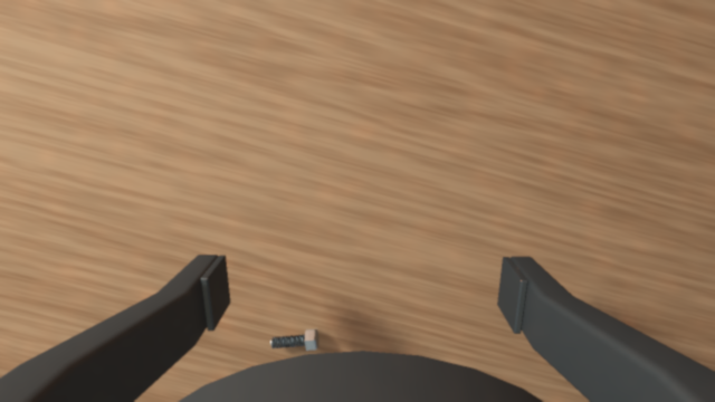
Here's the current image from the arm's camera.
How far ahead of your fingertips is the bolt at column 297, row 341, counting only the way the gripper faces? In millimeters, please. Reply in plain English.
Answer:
That'd be 30 mm.
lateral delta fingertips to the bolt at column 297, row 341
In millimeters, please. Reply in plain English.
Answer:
For the bolt at column 297, row 341: 32 mm to the left.
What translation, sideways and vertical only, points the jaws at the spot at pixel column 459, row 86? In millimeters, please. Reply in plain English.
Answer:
Move the gripper 40 mm to the right and 70 mm up.
